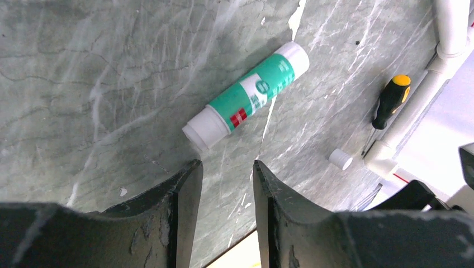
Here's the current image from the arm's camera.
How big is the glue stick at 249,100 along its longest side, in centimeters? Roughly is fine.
around 8cm
